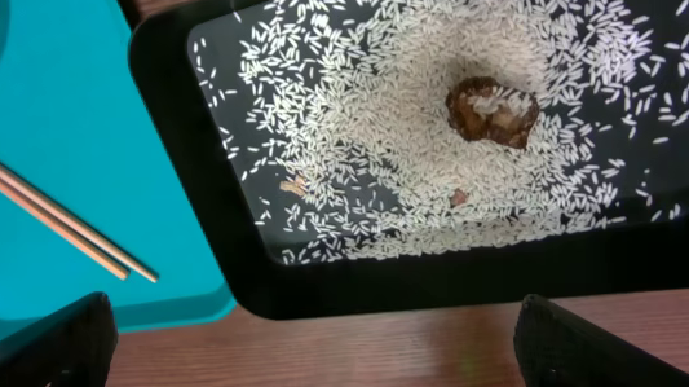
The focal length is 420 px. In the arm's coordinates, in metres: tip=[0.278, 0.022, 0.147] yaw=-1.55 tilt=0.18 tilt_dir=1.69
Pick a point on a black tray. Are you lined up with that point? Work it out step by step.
Black tray: at (662, 255)
Going straight down, the gripper lands at: (363, 108)
Offset right in the picture: about 0.161 m
Offset up in the picture: about -0.064 m
Picture right, in the arm's axes = (cos(yaw), sin(yaw)) = (cos(-1.55), sin(-1.55)) = (0.021, -1.000)
Picture up, in the arm's axes = (-sin(yaw), cos(yaw)) = (1.000, 0.021)
Move = offset right * picture right + offset up * picture up = 0.161 * (0.021, -1.000) + (-0.064) * (1.000, 0.021) = (-0.061, -0.162) m
New position = tip + move = (0.278, 0.022) + (-0.061, -0.162) = (0.217, -0.140) m
Distance to move = sqrt((-0.061)^2 + (-0.162)^2) = 0.173 m
Lined up (within 0.02 m)? 0.173 >= 0.02, so no
